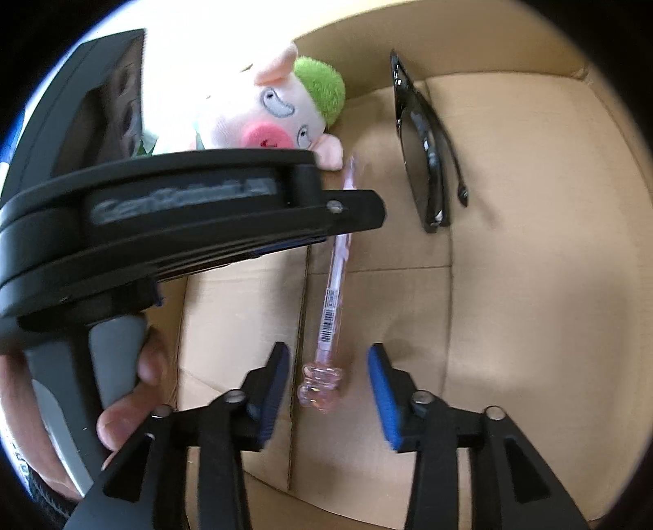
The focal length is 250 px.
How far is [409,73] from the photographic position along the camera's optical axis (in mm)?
145

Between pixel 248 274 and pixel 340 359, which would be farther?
pixel 248 274

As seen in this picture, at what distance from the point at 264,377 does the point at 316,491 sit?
110 mm

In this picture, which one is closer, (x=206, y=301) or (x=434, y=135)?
(x=434, y=135)

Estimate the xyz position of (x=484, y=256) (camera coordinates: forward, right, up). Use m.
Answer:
(0.108, 0.080, 0.013)

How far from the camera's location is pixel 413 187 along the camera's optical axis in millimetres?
134

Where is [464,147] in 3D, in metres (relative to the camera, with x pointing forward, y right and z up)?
(0.122, 0.086, 0.082)

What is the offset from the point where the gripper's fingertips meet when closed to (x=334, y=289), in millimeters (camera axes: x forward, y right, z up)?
(8, 4, 32)

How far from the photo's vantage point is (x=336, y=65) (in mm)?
146

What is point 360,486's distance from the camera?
112mm

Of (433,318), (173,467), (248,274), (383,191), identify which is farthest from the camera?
(248,274)

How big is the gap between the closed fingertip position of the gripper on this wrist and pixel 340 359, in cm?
1.5

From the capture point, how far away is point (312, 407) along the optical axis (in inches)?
5.56

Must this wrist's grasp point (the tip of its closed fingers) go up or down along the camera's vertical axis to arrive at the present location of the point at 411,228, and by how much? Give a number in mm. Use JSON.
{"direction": "up", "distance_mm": 66}

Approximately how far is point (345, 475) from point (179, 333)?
229 millimetres

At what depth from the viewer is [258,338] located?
17.7 cm

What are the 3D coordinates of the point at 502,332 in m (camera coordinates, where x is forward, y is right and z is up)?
(0.096, 0.084, -0.025)

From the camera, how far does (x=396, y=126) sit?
14.8cm

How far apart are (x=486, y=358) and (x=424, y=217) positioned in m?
0.080

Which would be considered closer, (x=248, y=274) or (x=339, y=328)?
(x=339, y=328)

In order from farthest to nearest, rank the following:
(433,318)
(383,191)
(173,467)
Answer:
(383,191), (433,318), (173,467)

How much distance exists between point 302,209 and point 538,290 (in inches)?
4.53

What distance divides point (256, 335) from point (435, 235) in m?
0.139

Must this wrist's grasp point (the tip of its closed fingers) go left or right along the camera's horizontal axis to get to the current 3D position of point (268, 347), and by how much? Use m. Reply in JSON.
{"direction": "left", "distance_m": 0.041}

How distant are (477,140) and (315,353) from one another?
169 millimetres

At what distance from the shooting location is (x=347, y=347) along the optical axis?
0.139 metres

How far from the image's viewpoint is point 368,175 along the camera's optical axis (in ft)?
0.510
